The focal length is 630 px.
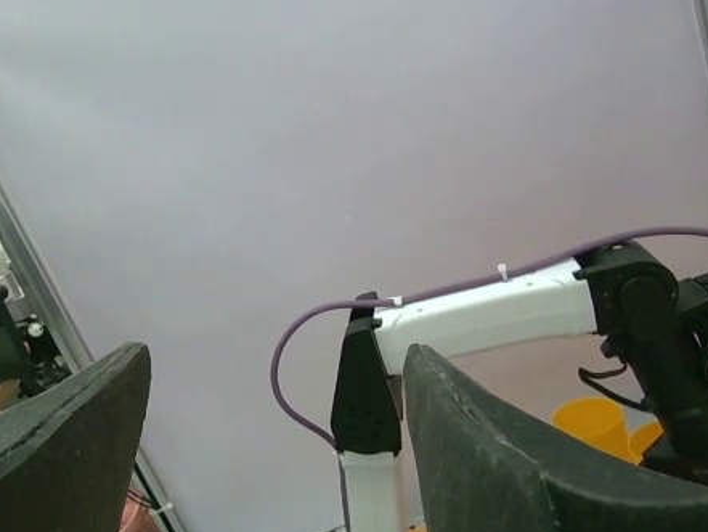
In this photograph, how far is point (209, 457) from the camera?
0.939 meters

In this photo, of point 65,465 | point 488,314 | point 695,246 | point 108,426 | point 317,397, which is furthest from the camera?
point 695,246

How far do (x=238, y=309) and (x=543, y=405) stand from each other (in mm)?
517

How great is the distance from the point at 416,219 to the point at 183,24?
16.25 inches

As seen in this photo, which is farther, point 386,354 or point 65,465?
point 386,354

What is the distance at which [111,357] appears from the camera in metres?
0.127

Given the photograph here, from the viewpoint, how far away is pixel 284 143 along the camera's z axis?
2.801 feet

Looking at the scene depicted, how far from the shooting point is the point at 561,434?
3.74 inches

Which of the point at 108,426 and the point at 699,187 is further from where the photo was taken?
the point at 699,187

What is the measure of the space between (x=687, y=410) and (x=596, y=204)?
0.497 metres

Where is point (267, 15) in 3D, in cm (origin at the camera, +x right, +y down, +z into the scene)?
(-11.4, -32.6, 81.1)

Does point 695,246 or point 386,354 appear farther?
point 695,246

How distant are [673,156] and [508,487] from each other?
1.030 metres

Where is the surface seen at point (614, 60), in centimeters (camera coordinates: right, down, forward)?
(36.9, -29.3, 92.6)

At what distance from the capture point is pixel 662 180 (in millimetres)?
986

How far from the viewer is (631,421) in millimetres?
1015

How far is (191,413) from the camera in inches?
36.12

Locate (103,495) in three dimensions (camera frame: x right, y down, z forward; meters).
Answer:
(-0.047, 0.043, 0.112)

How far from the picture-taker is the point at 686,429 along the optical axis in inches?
21.12

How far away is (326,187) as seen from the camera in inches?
34.65

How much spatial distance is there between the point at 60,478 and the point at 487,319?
1.546ft

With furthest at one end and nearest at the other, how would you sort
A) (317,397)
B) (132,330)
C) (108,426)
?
1. (317,397)
2. (132,330)
3. (108,426)

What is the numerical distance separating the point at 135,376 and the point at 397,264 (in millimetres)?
803
